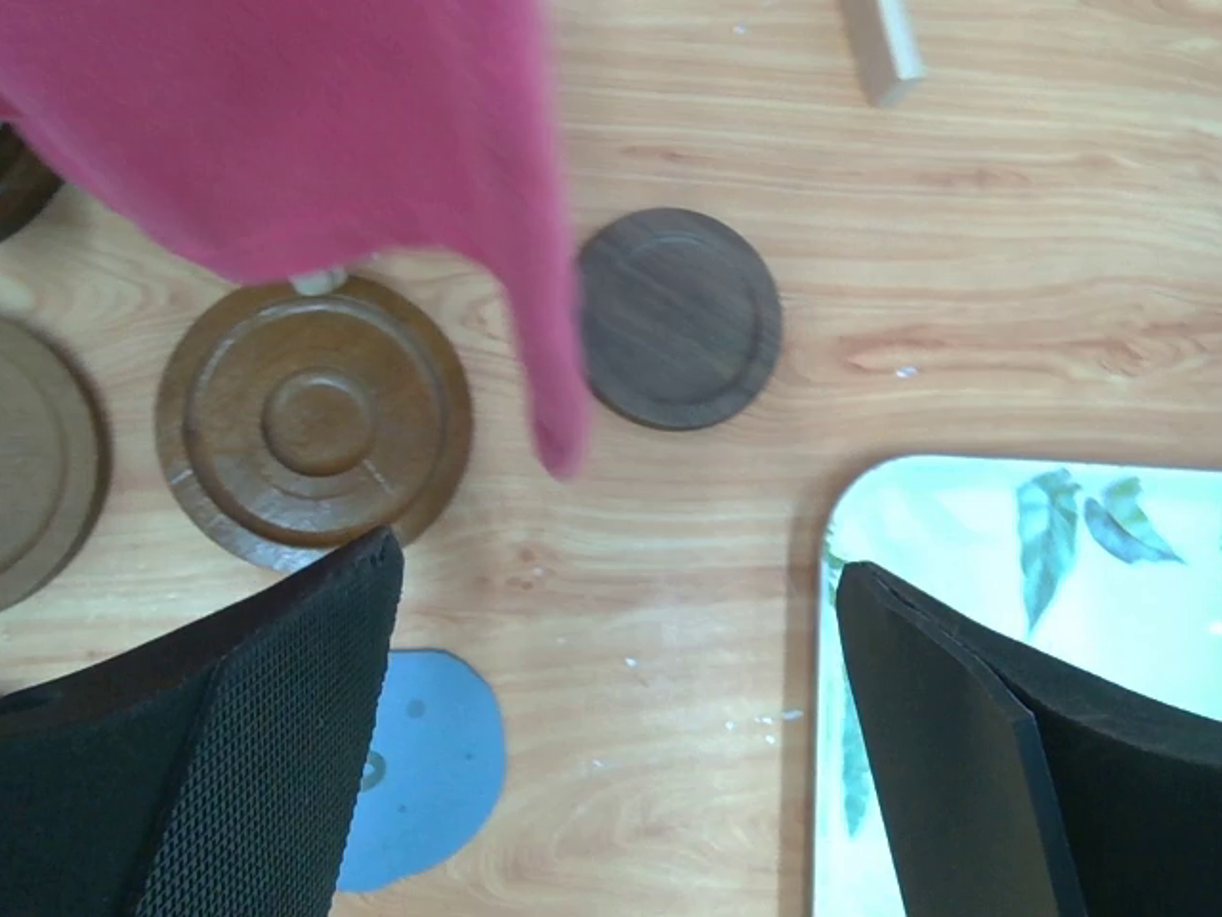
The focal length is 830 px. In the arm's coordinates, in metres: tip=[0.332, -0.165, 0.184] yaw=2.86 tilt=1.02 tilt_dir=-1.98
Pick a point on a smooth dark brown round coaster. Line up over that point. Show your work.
Smooth dark brown round coaster: pixel (312, 392)
Spot straight below the gripper: (531, 573)
Gap right in the image ≈ -0.083 m
Gap up in the image ≈ 0.063 m
Image right, in the arm's axes = (cos(yaw), sin(yaw)) = (cos(2.86), sin(2.86)) = (-0.961, 0.278)
Image up, in the arm's axes = (-sin(yaw), cos(yaw)) = (-0.278, -0.961)
Move = gap right × image right + gap up × image up = -0.083 × (-0.961, 0.278) + 0.063 × (-0.278, -0.961) = (0.062, -0.084) m
Goal = tip + move = (0.332, -0.165) + (0.062, -0.084) = (0.394, -0.249) m
Distance to move = √(0.062² + (-0.084)²) = 0.104 m
Lined up to begin with (within 0.02 m)? 0.104 ≥ 0.02, so no
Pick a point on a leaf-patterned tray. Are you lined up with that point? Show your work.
Leaf-patterned tray: pixel (1217, 583)
Spot straight below the gripper: (531, 573)
Gap right in the image ≈ 0.310 m
Gap up in the image ≈ 0.001 m
Image right, in the arm's axes = (cos(yaw), sin(yaw)) = (cos(2.86), sin(2.86)) = (-0.961, 0.278)
Image up, in the arm's axes = (-sin(yaw), cos(yaw)) = (-0.278, -0.961)
Move = gap right × image right + gap up × image up = 0.310 × (-0.961, 0.278) + 0.001 × (-0.278, -0.961) = (-0.298, 0.085) m
Goal = tip + move = (0.332, -0.165) + (-0.298, 0.085) = (0.034, -0.080) m
Distance to move = √((-0.298)² + 0.085²) = 0.310 m
Lined up (within 0.02 m)? 0.310 ≥ 0.02, so no
